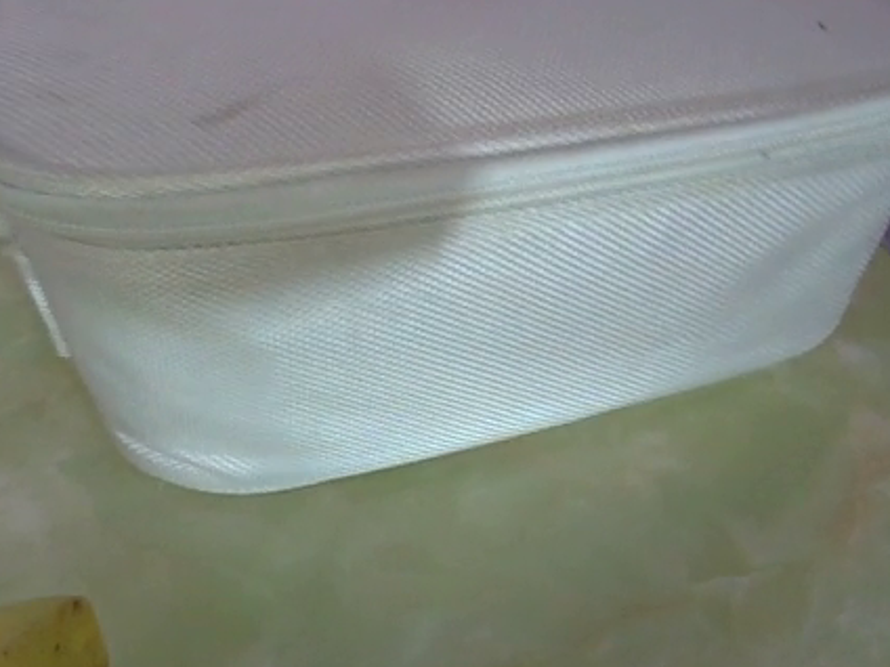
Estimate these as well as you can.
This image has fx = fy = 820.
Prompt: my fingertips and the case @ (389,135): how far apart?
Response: 86 millimeters

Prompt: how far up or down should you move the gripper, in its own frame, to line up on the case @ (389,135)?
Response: 40 millimeters up

